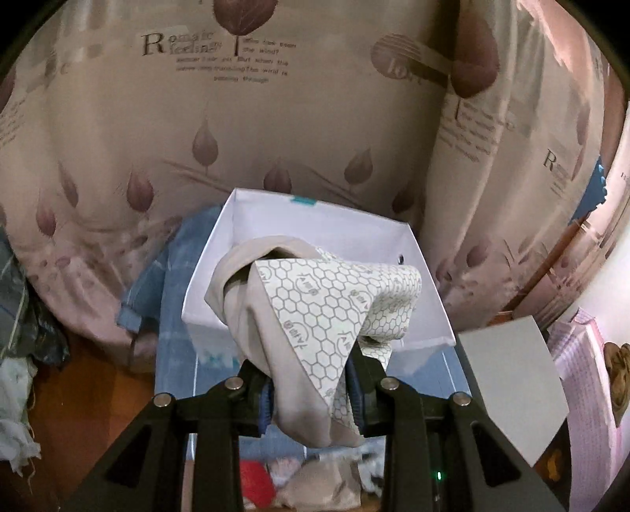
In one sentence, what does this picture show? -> A black two-jawed gripper holds a beige and white patterned cloth at an open white box, in front of a curtain printed with leaves and text.
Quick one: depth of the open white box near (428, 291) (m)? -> 0.31 m
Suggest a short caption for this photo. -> Gripper holding cloth over a box
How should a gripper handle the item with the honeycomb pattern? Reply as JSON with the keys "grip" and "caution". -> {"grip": "pinch a fold of the fabric firmly between the jaws", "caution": "keep loose folds from snagging on nearby things"}
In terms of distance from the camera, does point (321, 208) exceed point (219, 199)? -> no
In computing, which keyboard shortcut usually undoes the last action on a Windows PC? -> Ctrl+Z
